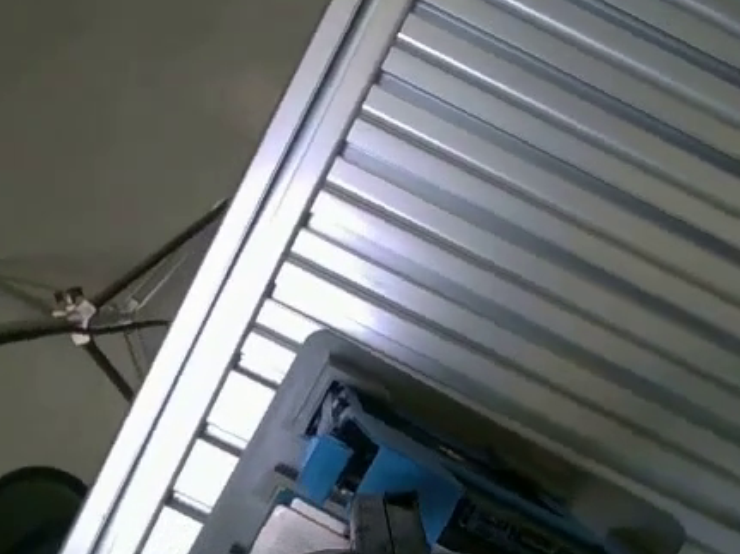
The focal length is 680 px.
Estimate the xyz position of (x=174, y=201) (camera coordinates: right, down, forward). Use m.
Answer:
(-0.335, -0.129, 1.154)

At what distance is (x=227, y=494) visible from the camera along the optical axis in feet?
1.10

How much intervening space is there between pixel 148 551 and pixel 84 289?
896 millimetres

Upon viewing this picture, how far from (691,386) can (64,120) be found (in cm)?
110.4

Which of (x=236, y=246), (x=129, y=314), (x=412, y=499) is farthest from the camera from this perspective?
(x=129, y=314)

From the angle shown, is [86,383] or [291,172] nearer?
[291,172]

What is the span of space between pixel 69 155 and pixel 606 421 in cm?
106.1

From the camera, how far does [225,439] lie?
1.126 ft

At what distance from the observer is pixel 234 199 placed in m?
0.34

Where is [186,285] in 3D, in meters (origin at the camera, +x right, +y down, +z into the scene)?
(-0.310, 0.015, 1.132)

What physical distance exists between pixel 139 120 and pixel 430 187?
939 mm

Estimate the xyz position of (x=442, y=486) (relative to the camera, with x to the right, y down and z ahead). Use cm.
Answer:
(2.0, 5.8, 18.7)

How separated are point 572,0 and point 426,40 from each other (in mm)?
75

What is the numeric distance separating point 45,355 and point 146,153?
395 millimetres

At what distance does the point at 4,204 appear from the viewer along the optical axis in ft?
3.75

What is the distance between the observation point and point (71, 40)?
1155mm

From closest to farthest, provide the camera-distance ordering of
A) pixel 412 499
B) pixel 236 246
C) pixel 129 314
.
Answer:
1. pixel 412 499
2. pixel 236 246
3. pixel 129 314

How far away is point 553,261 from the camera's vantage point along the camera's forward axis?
0.35 metres

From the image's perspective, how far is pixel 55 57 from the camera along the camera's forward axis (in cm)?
115.2

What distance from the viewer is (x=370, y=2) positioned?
1.155 feet

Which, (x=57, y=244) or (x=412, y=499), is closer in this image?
(x=412, y=499)

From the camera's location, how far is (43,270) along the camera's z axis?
1.14 meters
